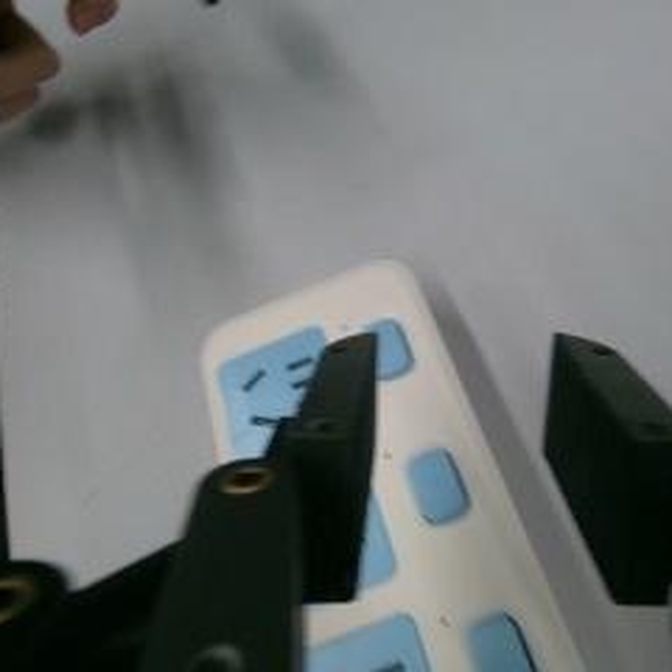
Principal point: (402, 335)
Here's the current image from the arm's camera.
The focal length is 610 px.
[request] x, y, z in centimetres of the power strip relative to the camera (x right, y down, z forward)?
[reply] (1.2, 6.3, 13.9)
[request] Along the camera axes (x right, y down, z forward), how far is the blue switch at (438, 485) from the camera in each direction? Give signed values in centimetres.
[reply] (0.9, 3.8, 15.3)
